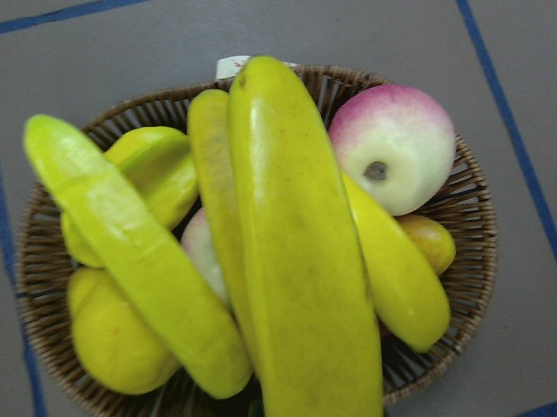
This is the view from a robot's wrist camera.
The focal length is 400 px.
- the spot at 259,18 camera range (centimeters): 33
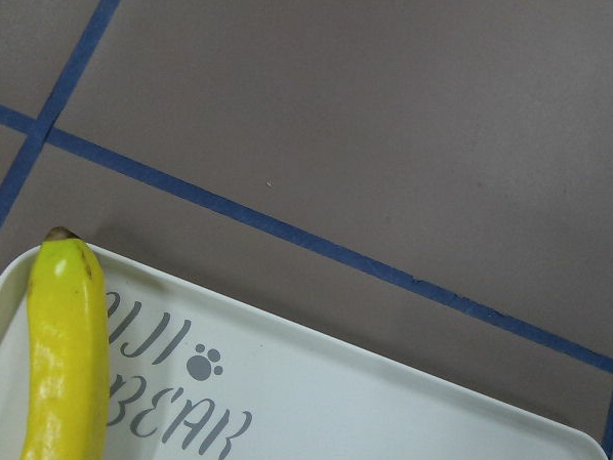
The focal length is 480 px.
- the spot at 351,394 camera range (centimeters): 28
